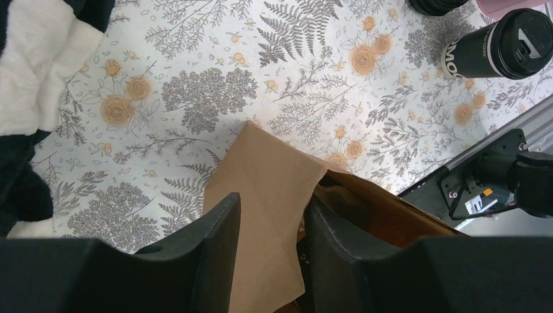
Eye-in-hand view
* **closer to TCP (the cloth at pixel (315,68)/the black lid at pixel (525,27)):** cloth
